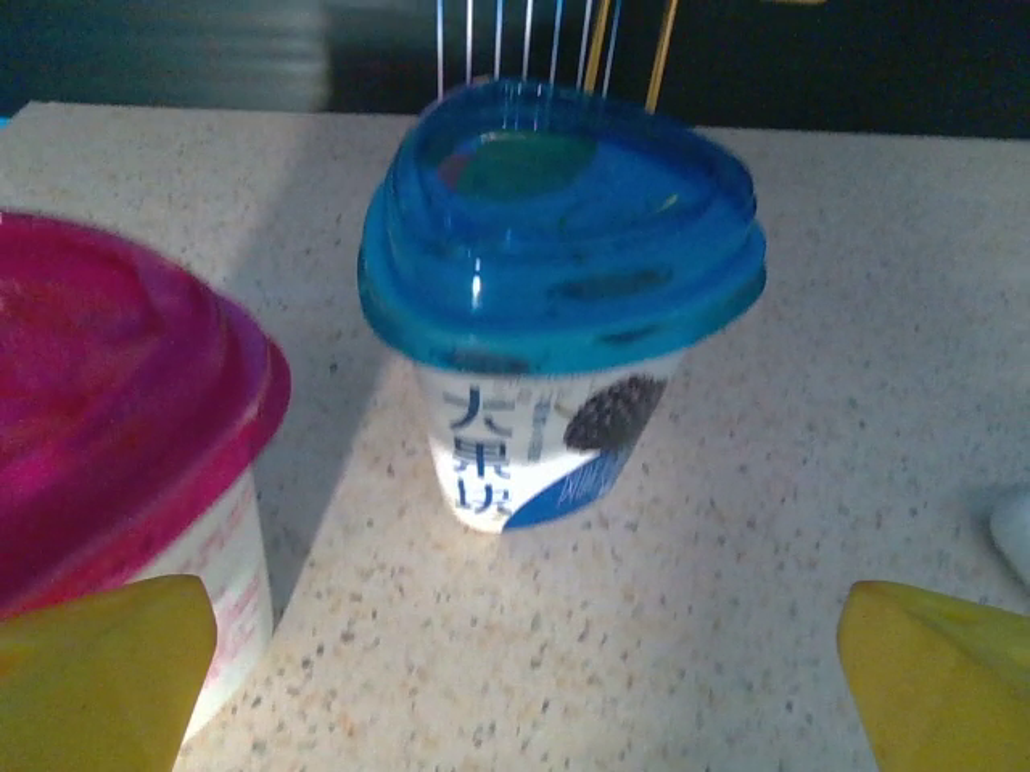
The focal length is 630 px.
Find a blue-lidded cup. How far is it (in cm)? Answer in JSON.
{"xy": [559, 240], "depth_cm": 14.6}
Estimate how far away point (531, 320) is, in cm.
13.0
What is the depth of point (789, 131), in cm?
44.8
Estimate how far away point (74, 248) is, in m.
0.112
